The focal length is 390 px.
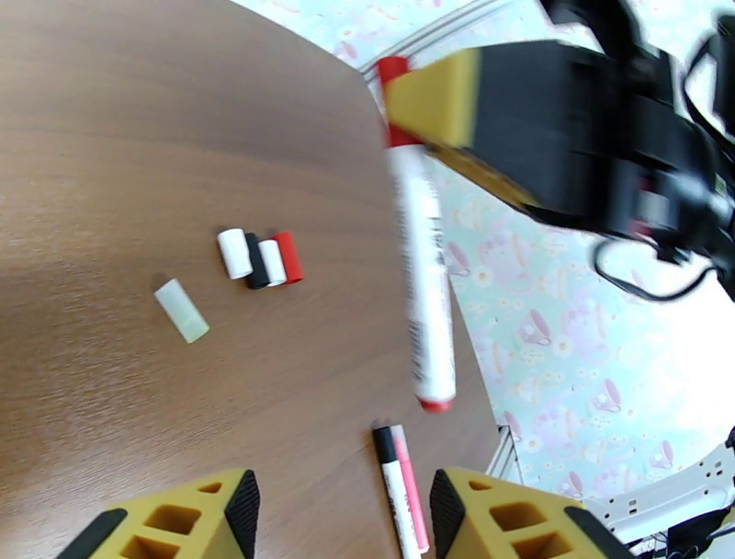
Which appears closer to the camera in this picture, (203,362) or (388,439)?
(203,362)

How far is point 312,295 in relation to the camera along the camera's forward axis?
1.039ft

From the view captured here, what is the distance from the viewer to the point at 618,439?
1.706ft

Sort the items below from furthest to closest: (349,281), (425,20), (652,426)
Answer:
(425,20) → (652,426) → (349,281)

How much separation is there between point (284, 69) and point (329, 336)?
331 mm

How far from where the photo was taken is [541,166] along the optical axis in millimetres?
100

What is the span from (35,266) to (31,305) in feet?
0.069

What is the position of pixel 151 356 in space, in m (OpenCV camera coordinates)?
(-0.108, 0.035, 0.188)

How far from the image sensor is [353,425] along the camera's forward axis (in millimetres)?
301

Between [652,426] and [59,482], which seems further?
[652,426]

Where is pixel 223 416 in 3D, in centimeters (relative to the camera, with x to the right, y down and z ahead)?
(-7.4, 7.3, 21.2)

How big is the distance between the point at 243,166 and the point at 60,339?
0.204m

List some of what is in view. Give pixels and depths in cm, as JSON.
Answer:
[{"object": "white-barrelled pen", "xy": [425, 276], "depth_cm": 13.7}]

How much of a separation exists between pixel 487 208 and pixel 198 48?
523 mm

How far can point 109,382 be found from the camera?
16.2 cm

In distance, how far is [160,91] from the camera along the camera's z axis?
246 mm

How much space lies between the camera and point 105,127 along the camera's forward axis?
0.650 feet

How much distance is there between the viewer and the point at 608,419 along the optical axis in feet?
1.748
